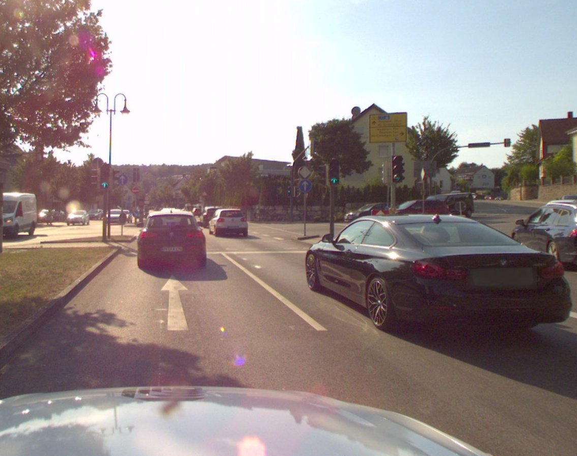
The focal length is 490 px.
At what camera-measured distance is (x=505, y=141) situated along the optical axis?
49.5 metres

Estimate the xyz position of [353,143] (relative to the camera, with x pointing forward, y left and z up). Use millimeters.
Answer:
(47960, -5201, 7625)

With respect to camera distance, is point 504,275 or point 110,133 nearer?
point 504,275

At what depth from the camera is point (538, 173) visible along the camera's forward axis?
83.7m

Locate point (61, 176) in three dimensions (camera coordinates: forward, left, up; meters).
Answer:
(63.15, 31.54, 7.02)

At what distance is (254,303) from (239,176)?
154ft

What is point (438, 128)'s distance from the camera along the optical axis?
57776mm

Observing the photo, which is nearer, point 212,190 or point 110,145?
point 110,145

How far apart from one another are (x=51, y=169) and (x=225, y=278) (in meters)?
46.6

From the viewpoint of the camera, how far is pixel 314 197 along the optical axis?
2040 inches

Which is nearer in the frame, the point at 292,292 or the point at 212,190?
the point at 292,292

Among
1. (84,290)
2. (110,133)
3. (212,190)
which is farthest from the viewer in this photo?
(212,190)

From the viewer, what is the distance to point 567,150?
86007 mm

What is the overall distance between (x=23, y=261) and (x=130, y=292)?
5643mm

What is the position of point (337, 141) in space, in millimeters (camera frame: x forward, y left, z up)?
(47447, -3809, 7815)

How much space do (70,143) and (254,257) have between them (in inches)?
290

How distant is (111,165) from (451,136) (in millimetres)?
41355

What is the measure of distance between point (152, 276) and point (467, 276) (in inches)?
270

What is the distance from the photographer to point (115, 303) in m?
7.54

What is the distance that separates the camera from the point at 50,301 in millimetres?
6755

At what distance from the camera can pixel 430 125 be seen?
5540 centimetres

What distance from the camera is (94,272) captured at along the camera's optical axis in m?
10.5

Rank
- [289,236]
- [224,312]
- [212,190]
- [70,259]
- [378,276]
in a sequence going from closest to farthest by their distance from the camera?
1. [378,276]
2. [224,312]
3. [70,259]
4. [289,236]
5. [212,190]
